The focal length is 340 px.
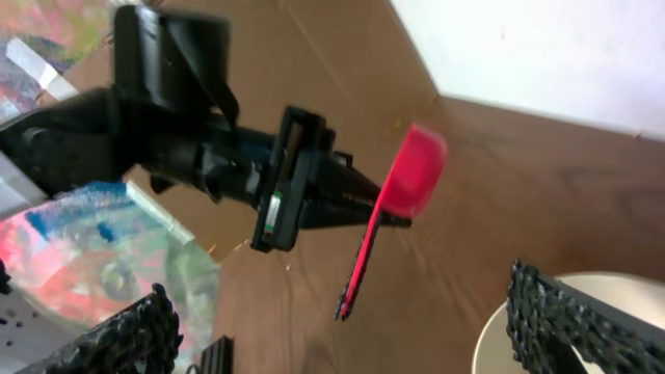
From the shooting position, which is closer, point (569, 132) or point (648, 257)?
point (648, 257)

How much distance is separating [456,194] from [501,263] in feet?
0.58

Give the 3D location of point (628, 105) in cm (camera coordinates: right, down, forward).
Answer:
(39.9, -10.6, 44.6)

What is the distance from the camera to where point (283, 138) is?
221 mm

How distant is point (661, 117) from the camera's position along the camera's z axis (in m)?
0.42

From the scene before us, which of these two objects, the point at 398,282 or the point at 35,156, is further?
the point at 398,282

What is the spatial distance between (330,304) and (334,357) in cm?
9.9

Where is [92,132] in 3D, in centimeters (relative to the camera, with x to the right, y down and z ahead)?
(-15.3, -3.4, 21.6)

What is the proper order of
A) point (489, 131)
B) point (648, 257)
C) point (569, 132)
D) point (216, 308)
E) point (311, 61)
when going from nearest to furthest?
point (648, 257), point (569, 132), point (489, 131), point (216, 308), point (311, 61)

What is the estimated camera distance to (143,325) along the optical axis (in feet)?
0.27

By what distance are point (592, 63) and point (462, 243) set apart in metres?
0.30

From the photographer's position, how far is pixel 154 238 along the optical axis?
95.0 cm

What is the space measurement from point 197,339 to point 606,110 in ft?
3.61

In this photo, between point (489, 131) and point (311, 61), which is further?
point (311, 61)

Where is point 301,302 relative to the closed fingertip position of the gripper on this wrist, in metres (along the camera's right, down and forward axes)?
(-0.051, 0.185, 0.536)

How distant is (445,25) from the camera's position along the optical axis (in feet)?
2.31

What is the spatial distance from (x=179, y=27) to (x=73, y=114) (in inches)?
3.54

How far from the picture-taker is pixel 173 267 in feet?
3.26

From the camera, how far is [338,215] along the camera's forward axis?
0.725 feet

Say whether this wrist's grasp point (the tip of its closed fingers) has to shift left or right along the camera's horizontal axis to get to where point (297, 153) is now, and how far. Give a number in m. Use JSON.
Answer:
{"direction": "left", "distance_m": 0.021}

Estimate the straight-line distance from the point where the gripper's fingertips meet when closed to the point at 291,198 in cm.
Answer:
12.8

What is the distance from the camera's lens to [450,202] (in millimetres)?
593

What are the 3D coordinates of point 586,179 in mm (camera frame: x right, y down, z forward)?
(355, -8, 461)

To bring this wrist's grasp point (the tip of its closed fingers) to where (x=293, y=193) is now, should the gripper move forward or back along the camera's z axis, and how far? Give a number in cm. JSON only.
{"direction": "forward", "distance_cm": 12.3}

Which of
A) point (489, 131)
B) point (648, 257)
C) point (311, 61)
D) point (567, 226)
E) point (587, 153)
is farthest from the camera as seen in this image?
point (311, 61)

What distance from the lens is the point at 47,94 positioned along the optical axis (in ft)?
2.59

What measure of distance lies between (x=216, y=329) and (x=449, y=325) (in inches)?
20.68
